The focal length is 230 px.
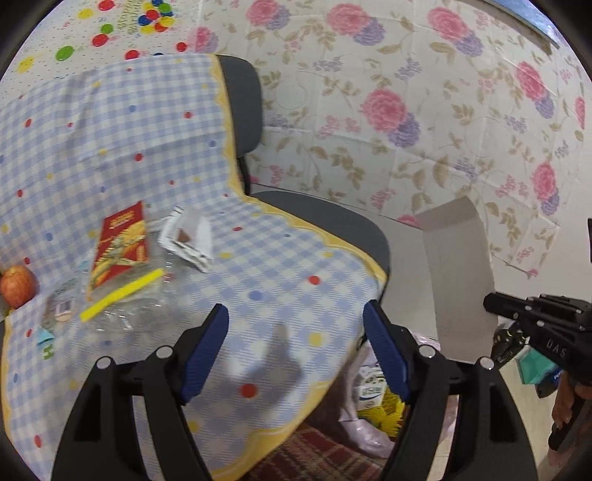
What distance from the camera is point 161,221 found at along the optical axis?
0.292m

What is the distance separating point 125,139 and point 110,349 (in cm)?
33.9

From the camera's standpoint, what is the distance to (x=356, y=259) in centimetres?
30.8

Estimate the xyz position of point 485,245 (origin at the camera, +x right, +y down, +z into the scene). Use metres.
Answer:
(0.168, -0.004, 0.150)

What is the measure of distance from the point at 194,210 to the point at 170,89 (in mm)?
264

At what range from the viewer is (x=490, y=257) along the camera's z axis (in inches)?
5.82

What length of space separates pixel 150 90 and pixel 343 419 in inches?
26.42

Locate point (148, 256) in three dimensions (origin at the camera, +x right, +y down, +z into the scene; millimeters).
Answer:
(-152, 6, 201)

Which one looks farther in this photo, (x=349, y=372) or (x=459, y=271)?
(x=349, y=372)

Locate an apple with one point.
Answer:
[17, 285]

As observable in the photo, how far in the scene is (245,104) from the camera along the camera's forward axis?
0.434m

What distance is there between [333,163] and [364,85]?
0.229m

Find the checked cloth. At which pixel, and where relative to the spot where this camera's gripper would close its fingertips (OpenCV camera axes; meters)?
(259,266), offset (-0.045, -0.014, 0.156)

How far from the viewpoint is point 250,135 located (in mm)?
472

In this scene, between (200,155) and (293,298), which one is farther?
(200,155)

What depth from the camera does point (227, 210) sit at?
16.94 inches

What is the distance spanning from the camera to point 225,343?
0.186m

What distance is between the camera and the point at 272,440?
162 mm

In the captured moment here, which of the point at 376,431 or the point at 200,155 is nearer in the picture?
the point at 376,431
